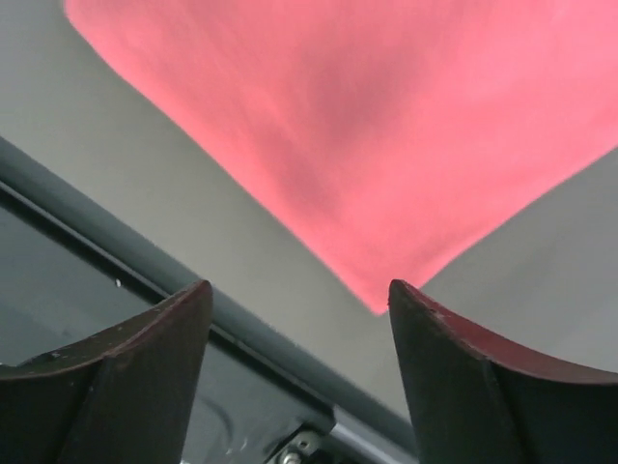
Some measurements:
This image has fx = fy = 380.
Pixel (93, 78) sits 0.22 metres from the camera.
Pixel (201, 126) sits 0.21 metres from the camera.
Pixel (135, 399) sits 0.08 metres from the camera.
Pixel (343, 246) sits 0.24 metres from the camera.
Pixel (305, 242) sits 0.24 metres from the camera.
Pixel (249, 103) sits 0.21 metres from the camera.
